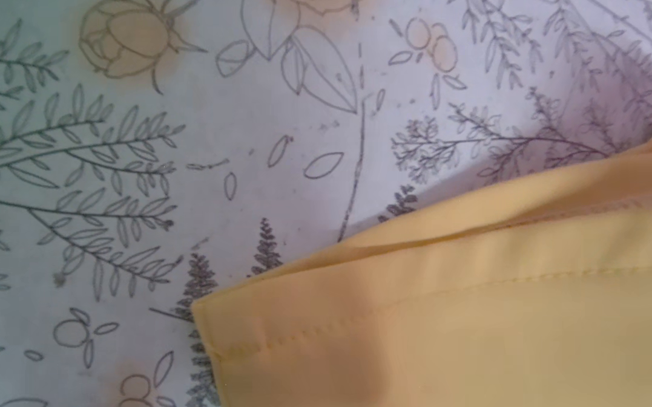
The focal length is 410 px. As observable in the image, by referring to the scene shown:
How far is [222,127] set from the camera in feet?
0.324

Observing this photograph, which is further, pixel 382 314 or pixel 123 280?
pixel 382 314

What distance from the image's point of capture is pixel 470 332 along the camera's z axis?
0.400 ft

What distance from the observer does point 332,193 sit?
4.36 inches

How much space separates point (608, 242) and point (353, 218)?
0.251ft

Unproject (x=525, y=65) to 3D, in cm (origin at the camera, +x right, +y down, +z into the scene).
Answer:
(6.2, -4.1, 13.3)

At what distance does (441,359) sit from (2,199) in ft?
0.384

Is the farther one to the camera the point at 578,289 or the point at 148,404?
the point at 578,289

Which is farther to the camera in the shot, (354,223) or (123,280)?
(354,223)

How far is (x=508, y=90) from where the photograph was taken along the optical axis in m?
0.132

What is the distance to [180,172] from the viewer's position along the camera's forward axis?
0.095 meters

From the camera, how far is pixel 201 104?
0.096 meters

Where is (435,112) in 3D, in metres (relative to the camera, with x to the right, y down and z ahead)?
(0.031, -0.025, 0.122)

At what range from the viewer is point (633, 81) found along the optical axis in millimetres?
153

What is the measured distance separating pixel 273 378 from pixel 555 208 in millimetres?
94

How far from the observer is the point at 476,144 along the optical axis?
128 mm

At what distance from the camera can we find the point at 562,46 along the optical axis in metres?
0.139

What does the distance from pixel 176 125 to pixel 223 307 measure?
0.043 metres

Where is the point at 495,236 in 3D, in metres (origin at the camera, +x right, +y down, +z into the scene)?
(0.048, 0.009, 0.119)

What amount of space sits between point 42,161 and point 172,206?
0.029 metres

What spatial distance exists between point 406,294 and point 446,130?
0.153 feet
